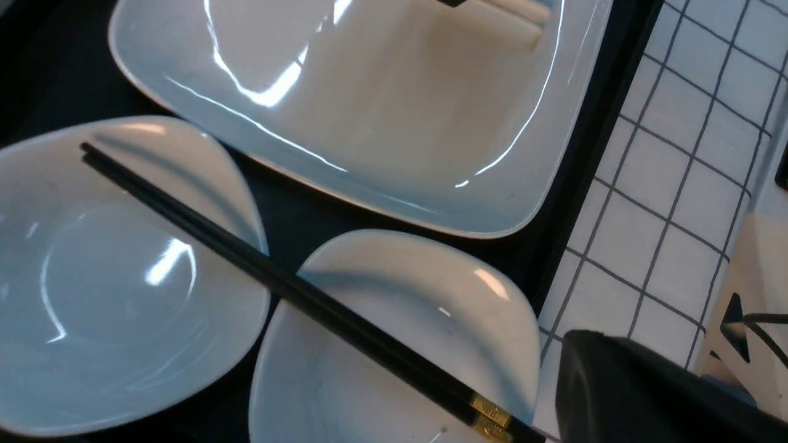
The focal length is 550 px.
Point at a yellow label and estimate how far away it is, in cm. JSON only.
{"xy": [482, 405], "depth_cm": 23.4}
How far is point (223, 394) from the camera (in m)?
0.255
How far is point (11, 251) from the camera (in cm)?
23.8
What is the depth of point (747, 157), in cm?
34.4
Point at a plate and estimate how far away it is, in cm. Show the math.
Pixel: (132, 314)
Endpoints: (134, 117), (134, 419)
Span in the image = 419 - 117 = 302 px
True span ≈ 12.9 cm
Distance from the camera = focal length × true span / span in the image = 550 × 12.9 / 302 = 23.5 cm
